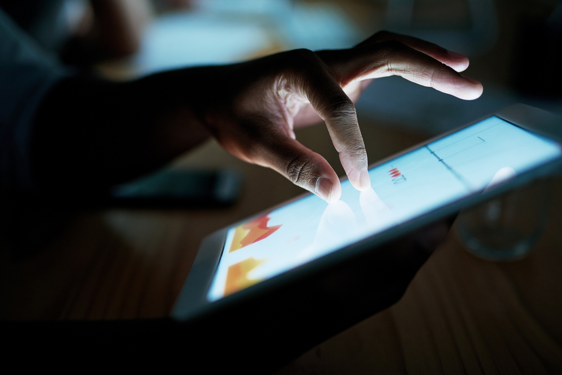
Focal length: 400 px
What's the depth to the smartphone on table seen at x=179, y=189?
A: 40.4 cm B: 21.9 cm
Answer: A
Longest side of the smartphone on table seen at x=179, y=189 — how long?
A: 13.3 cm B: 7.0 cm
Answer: A
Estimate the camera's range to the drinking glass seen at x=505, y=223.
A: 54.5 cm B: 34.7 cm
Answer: B
